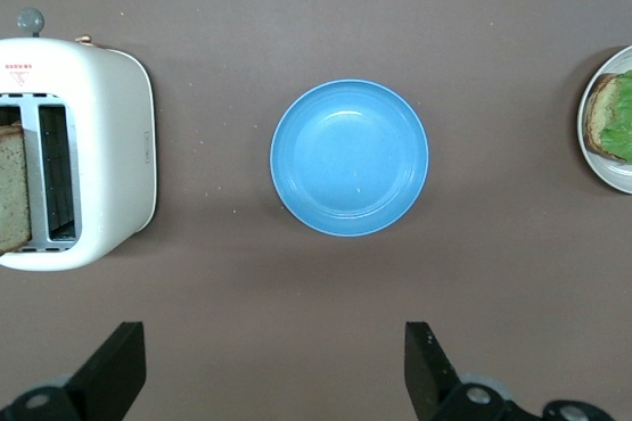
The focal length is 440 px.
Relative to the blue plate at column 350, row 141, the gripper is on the left.
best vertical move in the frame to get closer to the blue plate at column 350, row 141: up
